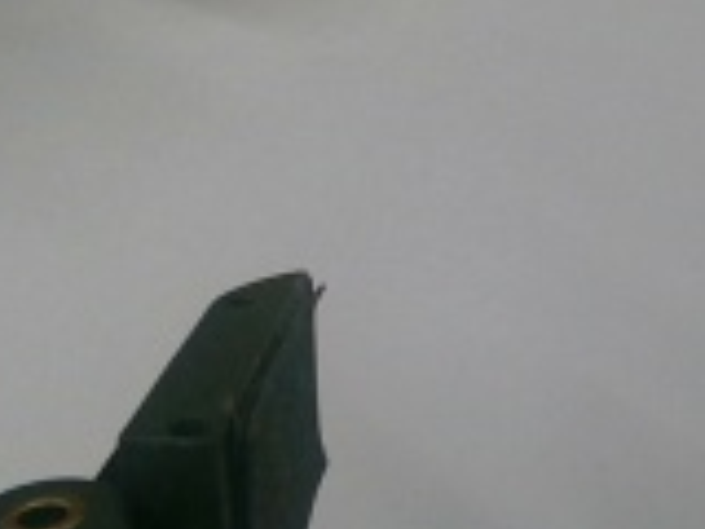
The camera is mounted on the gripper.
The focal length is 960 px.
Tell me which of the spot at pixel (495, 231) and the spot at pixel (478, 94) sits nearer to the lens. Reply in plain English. It looks like the spot at pixel (495, 231) is nearer.
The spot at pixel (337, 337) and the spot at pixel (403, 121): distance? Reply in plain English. Just about 8.0 cm.
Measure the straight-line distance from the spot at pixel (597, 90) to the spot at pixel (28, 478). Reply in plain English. About 17.1 cm, straight-line.
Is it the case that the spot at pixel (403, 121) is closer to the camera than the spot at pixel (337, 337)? nope
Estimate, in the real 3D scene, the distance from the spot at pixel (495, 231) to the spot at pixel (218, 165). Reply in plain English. Around 8.0 cm, point to point.
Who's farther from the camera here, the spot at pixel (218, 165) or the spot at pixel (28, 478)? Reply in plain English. The spot at pixel (218, 165) is further away.
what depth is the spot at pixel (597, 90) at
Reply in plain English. Looks like 25.9 cm.
